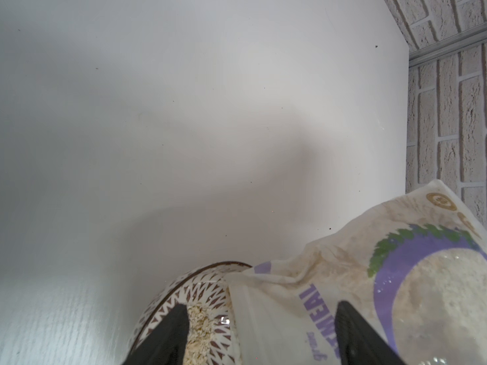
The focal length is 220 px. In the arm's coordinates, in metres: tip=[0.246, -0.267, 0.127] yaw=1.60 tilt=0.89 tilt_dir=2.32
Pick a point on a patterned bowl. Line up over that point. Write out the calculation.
Patterned bowl: pixel (192, 285)
Going straight down, the gripper lands at: (193, 270)
Offset right in the image ≈ -0.002 m
Offset up in the image ≈ -0.008 m
Image right, in the arm's axes = (cos(yaw), sin(yaw)) = (cos(1.60), sin(1.60)) = (-0.029, 1.000)
Image up, in the arm's axes = (-sin(yaw), cos(yaw)) = (-1.000, -0.029)
Move = offset right · image right + offset up · image up = -0.002 · (-0.029, 1.000) + (-0.008) · (-1.000, -0.029) = (0.008, -0.002) m
Goal = tip + move = (0.246, -0.267) + (0.008, -0.002) = (0.254, -0.269) m
Length of the move = √(0.008² + (-0.002)²) = 0.008 m
Already lined up (within 0.02 m)? 0.008 < 0.02, so yes
